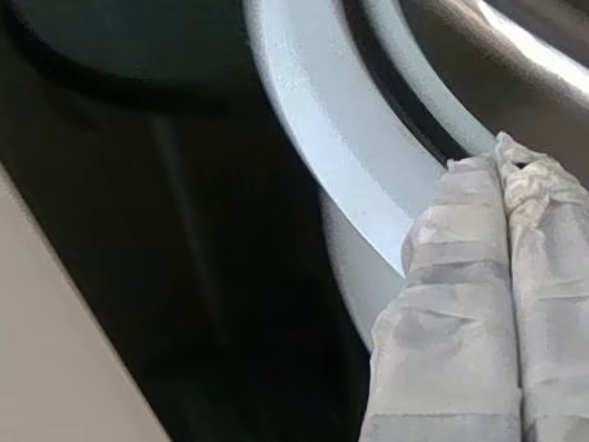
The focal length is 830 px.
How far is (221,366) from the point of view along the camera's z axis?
0.922 feet

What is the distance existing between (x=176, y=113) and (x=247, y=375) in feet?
0.43

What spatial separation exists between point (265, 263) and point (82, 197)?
7.9 cm

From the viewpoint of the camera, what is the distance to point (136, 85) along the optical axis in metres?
0.38

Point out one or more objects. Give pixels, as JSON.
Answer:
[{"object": "handle", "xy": [585, 88]}]

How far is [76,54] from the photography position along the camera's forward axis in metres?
0.39

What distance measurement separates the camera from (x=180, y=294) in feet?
0.99

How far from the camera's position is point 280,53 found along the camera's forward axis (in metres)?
0.21

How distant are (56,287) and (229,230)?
0.204ft

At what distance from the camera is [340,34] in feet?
0.71

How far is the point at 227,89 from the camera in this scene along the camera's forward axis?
1.210ft

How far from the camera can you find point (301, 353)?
0.28 metres

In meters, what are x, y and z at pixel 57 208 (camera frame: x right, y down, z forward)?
(-0.087, -0.005, 0.332)

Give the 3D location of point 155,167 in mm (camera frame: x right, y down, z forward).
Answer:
(-53, -21, 342)

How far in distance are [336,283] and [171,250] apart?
0.206ft
